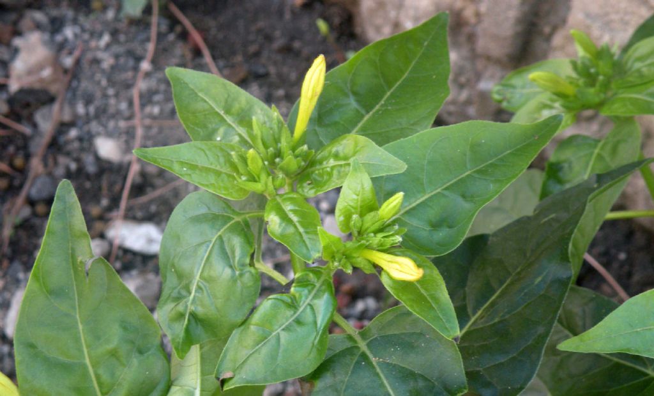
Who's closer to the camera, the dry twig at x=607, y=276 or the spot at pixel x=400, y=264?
the spot at pixel x=400, y=264
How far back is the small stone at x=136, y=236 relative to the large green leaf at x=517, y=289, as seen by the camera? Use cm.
18.9 centimetres
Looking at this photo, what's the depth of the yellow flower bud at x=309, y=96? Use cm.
32.8 centimetres
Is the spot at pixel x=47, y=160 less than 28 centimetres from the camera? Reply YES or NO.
NO
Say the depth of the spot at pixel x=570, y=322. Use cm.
39.3 centimetres
